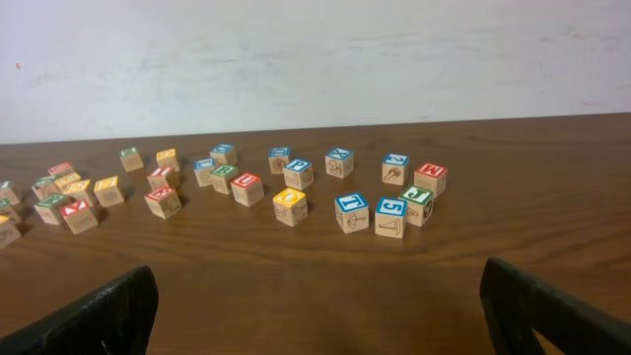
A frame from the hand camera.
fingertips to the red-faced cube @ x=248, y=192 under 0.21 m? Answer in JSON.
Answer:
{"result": false}
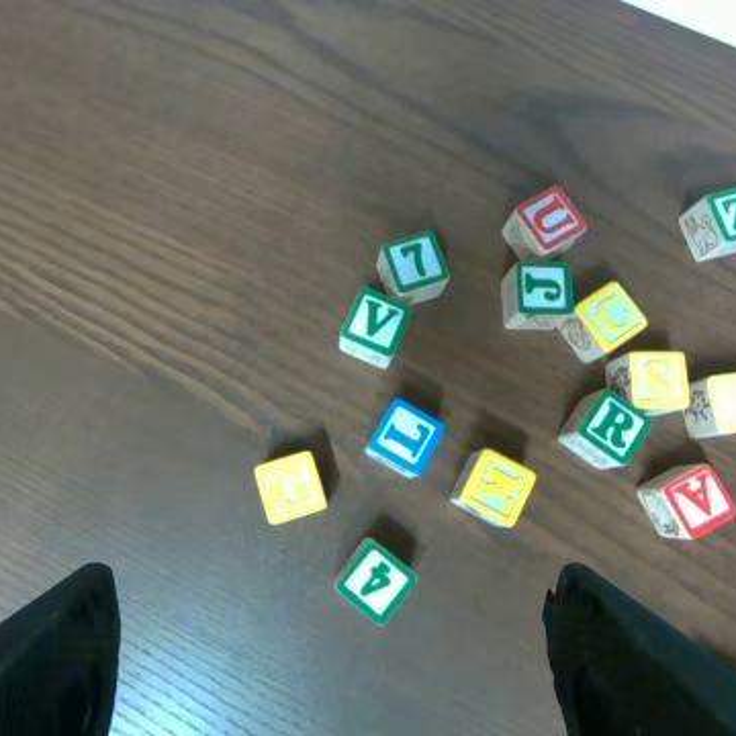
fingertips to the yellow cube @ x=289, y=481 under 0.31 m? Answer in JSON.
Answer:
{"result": true}
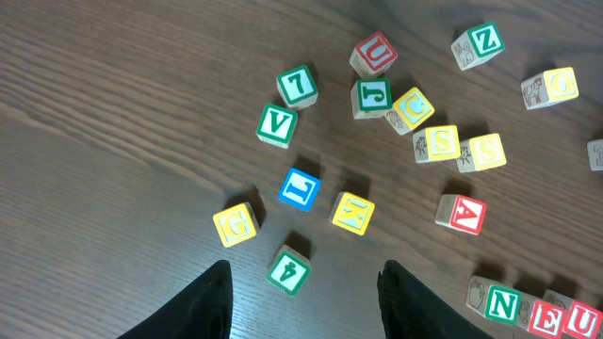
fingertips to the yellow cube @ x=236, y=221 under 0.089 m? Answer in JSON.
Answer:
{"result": false}
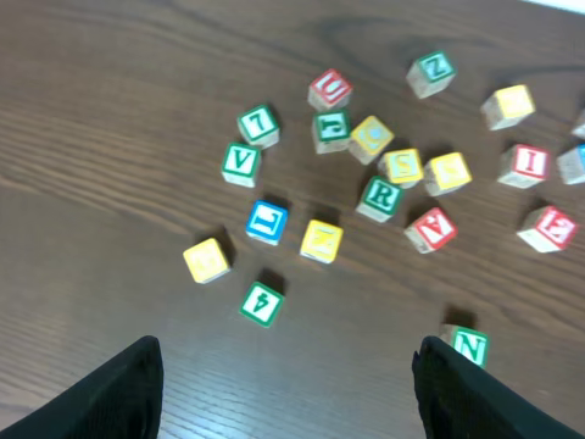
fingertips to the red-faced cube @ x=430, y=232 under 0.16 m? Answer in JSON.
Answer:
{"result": false}
